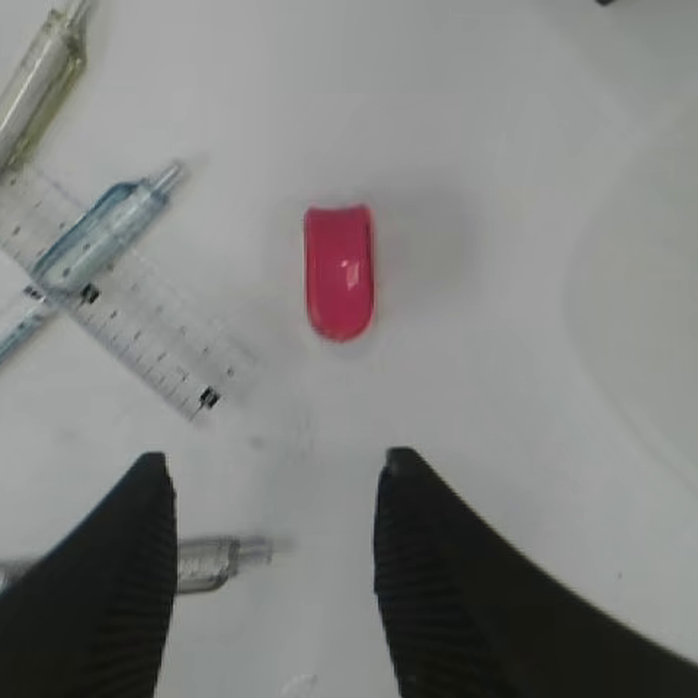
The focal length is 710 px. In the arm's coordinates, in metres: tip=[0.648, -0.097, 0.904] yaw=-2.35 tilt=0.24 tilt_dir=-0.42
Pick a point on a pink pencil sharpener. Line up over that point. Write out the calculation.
Pink pencil sharpener: pixel (339, 272)
Going straight down, the gripper lands at: (296, 329)
Gap right in the picture ≈ 0.014 m
Gap up in the picture ≈ 0.023 m
Picture right, in the arm's axes = (cos(yaw), sin(yaw)) = (cos(-2.35), sin(-2.35)) = (-0.703, -0.711)
Picture up, in the arm's axes = (-sin(yaw), cos(yaw)) = (0.711, -0.703)
Move = gap right × picture right + gap up × picture up = 0.014 × (-0.703, -0.711) + 0.023 × (0.711, -0.703) = (0.007, -0.026) m
New position = tip + move = (0.648, -0.097) + (0.007, -0.026) = (0.655, -0.123) m
Distance to move = √(0.007² + (-0.026)²) = 0.027 m
Already lined up (within 0.02 m)? 0.027 ≥ 0.02, so no
